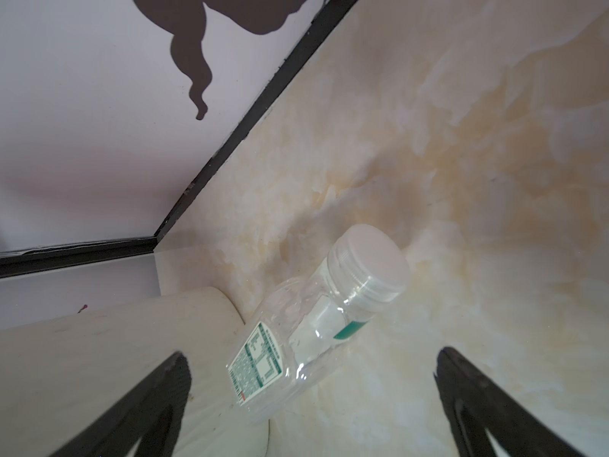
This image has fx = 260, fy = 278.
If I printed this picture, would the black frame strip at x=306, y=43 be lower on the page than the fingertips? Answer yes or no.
No.
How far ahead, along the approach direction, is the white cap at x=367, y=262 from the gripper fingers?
That'd be 3.6 centimeters.
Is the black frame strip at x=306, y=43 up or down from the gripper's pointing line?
It's up.
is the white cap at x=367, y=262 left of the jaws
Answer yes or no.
no
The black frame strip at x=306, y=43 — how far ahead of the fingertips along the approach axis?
Still 18.9 centimeters.
